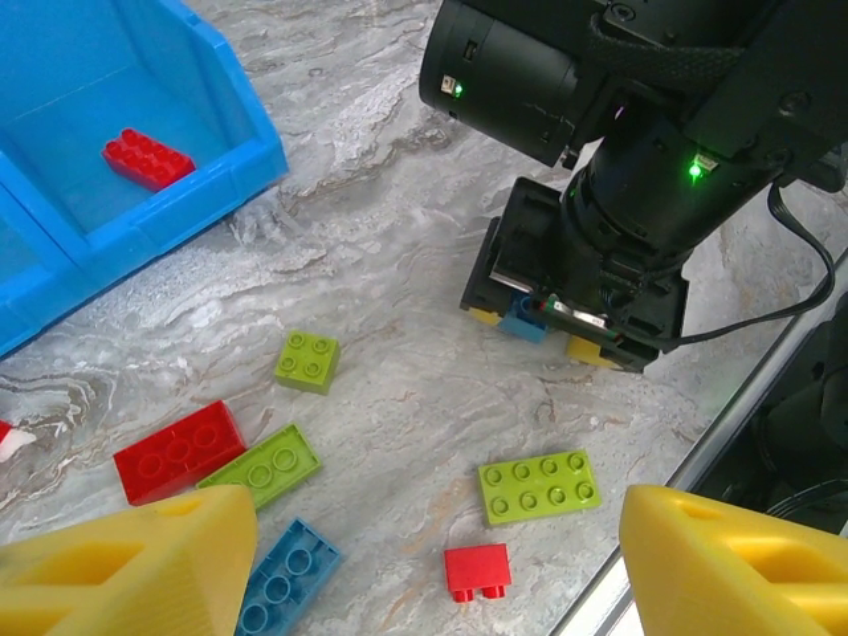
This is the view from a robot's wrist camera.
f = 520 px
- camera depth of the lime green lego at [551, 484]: 0.290 m
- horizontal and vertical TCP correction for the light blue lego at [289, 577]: 0.075 m left and 0.161 m down
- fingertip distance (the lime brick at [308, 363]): 0.236 m
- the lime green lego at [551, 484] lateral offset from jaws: 0.065 m right
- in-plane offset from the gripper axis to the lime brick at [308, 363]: 0.078 m left and 0.089 m down
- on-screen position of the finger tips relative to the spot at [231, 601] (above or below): above
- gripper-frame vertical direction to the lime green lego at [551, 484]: down
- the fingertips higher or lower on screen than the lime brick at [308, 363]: lower
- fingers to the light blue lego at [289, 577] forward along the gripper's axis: 0.111 m
